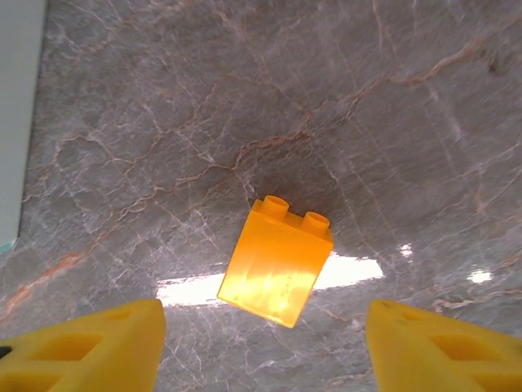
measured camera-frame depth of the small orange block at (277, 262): 0.113 metres
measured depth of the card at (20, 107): 0.126 metres
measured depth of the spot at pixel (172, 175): 0.127 metres
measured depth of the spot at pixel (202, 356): 0.146 metres
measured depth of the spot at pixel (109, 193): 0.132 metres
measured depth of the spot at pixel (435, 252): 0.122 metres
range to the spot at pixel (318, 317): 0.135 metres
